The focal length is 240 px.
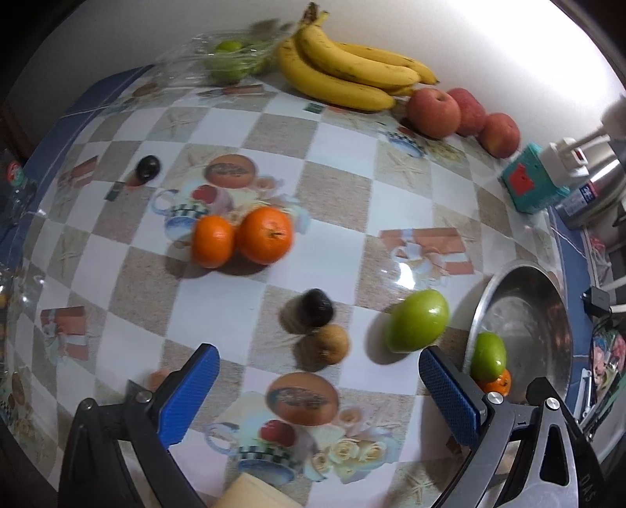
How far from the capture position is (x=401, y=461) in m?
0.145

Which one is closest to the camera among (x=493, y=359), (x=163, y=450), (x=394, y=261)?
(x=163, y=450)

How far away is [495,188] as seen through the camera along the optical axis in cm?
25.0

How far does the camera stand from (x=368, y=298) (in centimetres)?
18.1

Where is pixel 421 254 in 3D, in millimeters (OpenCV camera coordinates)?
(93, -18, 198)

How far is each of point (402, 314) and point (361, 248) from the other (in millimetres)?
65

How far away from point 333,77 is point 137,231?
273 mm

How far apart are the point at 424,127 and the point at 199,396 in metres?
0.333

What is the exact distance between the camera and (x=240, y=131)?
0.690ft

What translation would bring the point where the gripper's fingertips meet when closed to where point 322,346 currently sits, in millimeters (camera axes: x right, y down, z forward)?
(4, 10, 16)

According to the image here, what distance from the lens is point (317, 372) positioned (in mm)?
161

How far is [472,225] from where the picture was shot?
0.715 feet

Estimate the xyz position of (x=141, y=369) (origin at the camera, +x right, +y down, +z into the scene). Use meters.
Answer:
(-0.136, 0.073, 0.139)

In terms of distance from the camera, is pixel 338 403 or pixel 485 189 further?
pixel 485 189

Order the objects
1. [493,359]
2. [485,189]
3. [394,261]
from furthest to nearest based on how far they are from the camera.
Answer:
1. [485,189]
2. [394,261]
3. [493,359]

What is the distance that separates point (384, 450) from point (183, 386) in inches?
6.32

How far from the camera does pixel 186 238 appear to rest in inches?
6.87

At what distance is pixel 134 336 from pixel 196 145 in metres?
0.192

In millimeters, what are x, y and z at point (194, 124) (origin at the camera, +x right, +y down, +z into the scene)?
(-139, -171, 207)

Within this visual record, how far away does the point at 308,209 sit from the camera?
19.5cm

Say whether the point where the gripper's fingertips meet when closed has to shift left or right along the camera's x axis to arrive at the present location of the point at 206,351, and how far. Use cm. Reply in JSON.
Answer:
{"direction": "left", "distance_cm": 4.9}

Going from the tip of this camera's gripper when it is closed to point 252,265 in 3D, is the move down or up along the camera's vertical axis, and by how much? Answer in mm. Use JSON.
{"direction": "up", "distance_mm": 42}

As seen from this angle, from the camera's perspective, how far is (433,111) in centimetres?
21.1

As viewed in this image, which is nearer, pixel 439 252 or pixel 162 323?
pixel 162 323

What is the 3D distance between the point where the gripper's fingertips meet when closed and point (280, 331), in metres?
0.044

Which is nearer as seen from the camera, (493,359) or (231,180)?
(493,359)

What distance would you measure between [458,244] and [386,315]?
0.360 ft
